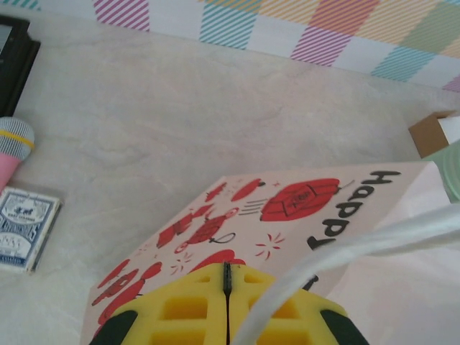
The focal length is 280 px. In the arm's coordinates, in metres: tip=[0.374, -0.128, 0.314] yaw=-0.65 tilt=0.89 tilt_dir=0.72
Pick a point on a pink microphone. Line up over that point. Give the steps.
Pink microphone: at (16, 133)
Spot straight below the gripper: (171, 292)
Gap right in the image ≈ -0.202 m
Gap up in the image ≈ 0.180 m
Image right, in the arm's axes = (cos(yaw), sin(yaw)) = (cos(-0.65), sin(-0.65)) = (0.796, -0.605)
Image up, in the arm's axes = (-sin(yaw), cos(yaw)) = (0.605, 0.796)
Move = gap right * image right + gap up * image up = -0.202 * (0.796, -0.605) + 0.180 * (0.605, 0.796) = (-0.052, 0.265) m
New position = tip + move = (0.374, -0.128) + (-0.052, 0.265) = (0.322, 0.137) m
Length of the move = sqrt((-0.052)^2 + 0.265^2) = 0.270 m
Lined up to begin with (within 0.02 m)? 0.270 >= 0.02, so no
